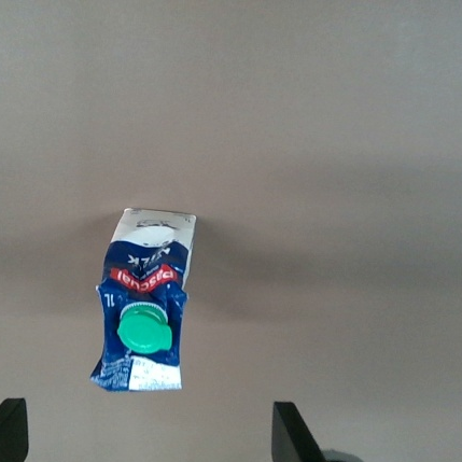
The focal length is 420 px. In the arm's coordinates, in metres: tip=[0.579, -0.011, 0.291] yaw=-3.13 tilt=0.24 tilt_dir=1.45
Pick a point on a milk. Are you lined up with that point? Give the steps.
Milk: pixel (147, 313)
Going straight down, the gripper lands at: (168, 285)
Gap right in the image ≈ -0.013 m
Gap up in the image ≈ -0.012 m
Image right, in the arm's axes = (cos(yaw), sin(yaw)) = (cos(-3.13), sin(-3.13)) = (-1.000, -0.012)
Image up, in the arm's axes = (-sin(yaw), cos(yaw)) = (0.012, -1.000)
Move = gap right · image right + gap up · image up = -0.013 · (-1.000, -0.012) + (-0.012) · (0.012, -1.000) = (0.013, 0.012) m
New position = tip + move = (0.579, -0.011) + (0.013, 0.012) = (0.592, 0.001) m
Distance to move = √(0.013² + 0.012²) = 0.018 m
Lined up (within 0.02 m)? 0.018 < 0.02, so yes
